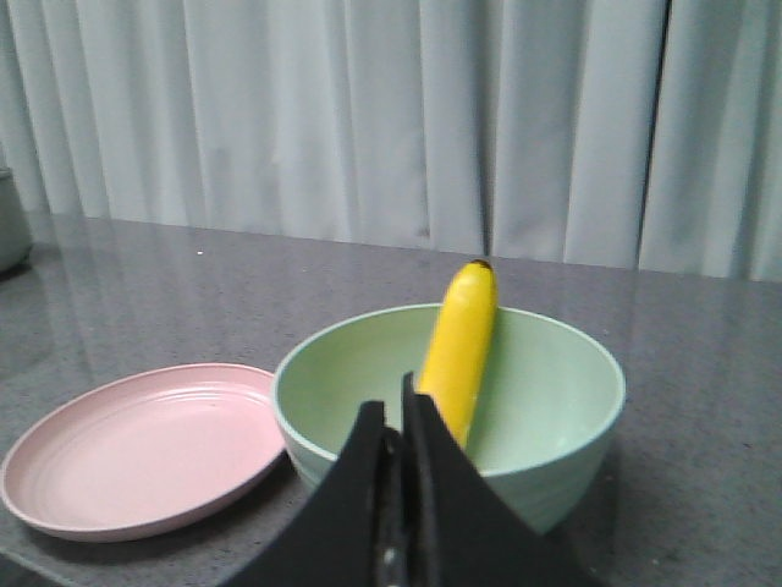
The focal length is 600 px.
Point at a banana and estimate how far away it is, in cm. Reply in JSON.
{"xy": [452, 372], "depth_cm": 39.5}
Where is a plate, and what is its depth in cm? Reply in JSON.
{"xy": [155, 449], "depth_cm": 45.6}
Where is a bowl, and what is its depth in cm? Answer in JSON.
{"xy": [552, 391], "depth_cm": 40.3}
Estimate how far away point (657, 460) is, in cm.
42.0
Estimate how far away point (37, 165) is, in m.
1.28
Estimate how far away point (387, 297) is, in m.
0.73
